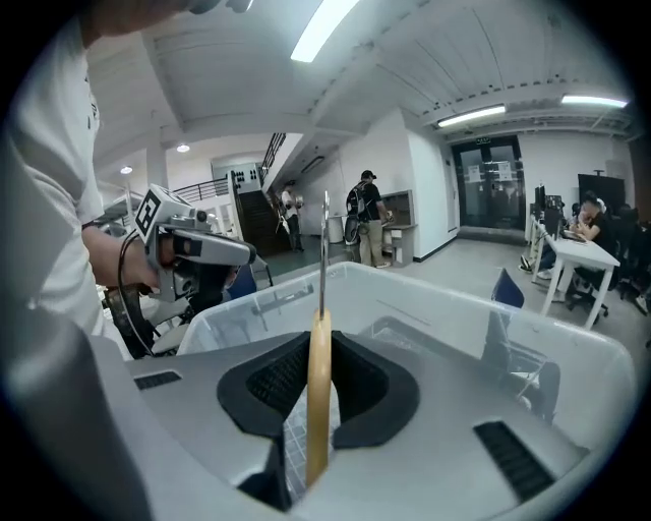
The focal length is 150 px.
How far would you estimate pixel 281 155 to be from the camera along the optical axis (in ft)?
11.055

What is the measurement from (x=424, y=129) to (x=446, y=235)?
233.0 centimetres

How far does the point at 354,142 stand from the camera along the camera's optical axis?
2.901 m

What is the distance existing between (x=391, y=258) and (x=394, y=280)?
8.852 ft

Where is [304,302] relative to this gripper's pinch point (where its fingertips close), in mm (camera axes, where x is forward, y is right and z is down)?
(304, -54, 68)

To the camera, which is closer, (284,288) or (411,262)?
(284,288)

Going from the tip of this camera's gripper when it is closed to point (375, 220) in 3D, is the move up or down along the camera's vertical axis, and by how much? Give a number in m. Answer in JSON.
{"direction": "up", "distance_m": 0.665}

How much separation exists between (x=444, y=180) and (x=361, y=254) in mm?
2595

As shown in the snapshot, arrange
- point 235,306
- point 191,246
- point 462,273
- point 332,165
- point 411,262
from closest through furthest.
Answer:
1. point 191,246
2. point 235,306
3. point 462,273
4. point 411,262
5. point 332,165

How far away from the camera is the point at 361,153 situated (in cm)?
286.2

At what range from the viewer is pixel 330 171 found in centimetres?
387.9

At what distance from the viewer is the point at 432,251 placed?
277.2cm

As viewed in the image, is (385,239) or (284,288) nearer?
(284,288)

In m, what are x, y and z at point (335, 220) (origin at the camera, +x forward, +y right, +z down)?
(3.824, 0.210, -0.976)

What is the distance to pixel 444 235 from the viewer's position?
2967 millimetres

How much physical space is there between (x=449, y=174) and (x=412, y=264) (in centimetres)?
254.4

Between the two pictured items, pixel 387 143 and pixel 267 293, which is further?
pixel 387 143

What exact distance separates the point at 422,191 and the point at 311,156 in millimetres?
3025

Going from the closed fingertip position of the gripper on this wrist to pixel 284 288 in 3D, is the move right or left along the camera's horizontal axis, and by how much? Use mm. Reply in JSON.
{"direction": "left", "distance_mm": 101}

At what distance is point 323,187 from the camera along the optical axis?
4.340 meters

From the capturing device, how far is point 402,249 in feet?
8.076

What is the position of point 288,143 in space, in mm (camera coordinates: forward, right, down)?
(2871, -845, -2524)

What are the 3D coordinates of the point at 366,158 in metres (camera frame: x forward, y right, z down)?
(2.800, 0.822, -2.080)

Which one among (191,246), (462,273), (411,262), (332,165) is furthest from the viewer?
(332,165)

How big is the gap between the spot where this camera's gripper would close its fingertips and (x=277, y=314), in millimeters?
318

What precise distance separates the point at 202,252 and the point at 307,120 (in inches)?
117.96

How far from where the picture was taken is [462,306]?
206 mm
